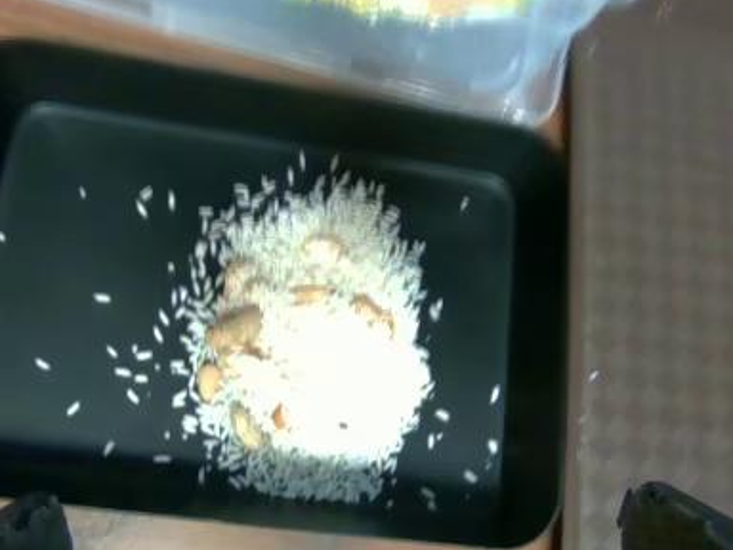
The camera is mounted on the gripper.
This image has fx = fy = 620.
Operator: What distance separates pixel (424, 83) from the camera?
(A) 0.52m
(B) 0.21m
(C) 0.13m
(D) 0.33m
Robot: D
Operator: Could you tell me how far apart pixel (470, 281) and pixel (520, 272) really are?
(A) 0.14m
(B) 0.08m
(C) 0.03m
(D) 0.05m
Robot: C
Operator: What is the Euclidean distance between pixel (579, 283) and pixel (432, 348)?
(A) 0.06m
(B) 0.09m
(C) 0.04m
(D) 0.13m
Robot: B
Operator: depth from camera for pixel (520, 272)
(A) 0.32m
(B) 0.60m
(C) 0.17m
Robot: A
Operator: pixel (18, 417) further from lens than pixel (470, 281)
(A) No
(B) Yes
Robot: A
Operator: Q: distance between pixel (424, 83) and pixel (18, 417)?
(A) 0.06m
(B) 0.53m
(C) 0.25m
(D) 0.12m
Robot: C
Operator: Range to pixel (579, 283)?
(A) 1.43m
(B) 0.68m
(C) 3.04m
(D) 0.32m
Robot: D
